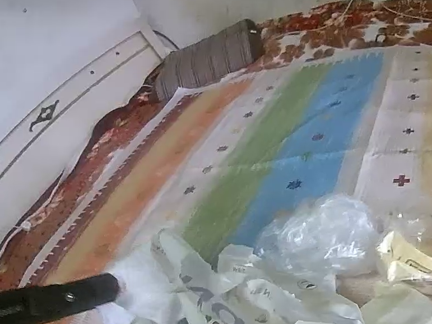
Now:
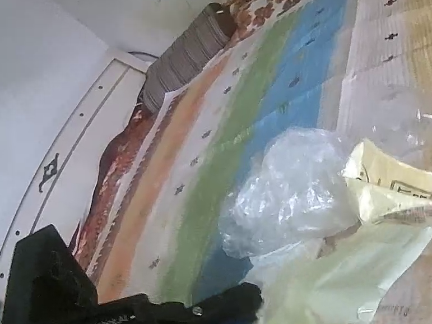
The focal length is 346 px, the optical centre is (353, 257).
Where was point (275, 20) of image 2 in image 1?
[303, 64]
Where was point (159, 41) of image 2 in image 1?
[185, 33]
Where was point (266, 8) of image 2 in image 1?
[297, 47]
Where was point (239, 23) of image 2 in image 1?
[267, 50]
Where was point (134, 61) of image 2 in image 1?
[155, 41]
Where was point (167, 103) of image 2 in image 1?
[177, 98]
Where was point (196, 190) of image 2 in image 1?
[209, 197]
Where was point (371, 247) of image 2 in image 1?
[388, 289]
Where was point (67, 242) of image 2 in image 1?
[40, 191]
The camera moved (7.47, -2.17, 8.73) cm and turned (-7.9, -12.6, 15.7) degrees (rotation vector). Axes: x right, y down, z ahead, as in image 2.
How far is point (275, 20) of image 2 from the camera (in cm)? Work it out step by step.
Same point in image 1: (303, 64)
Lens distortion: too large to triangulate
Estimated depth ≈ 63.2 cm
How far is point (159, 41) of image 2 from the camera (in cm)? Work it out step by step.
Same point in image 1: (185, 33)
Lens distortion: too large to triangulate
Estimated depth ≈ 101.1 cm
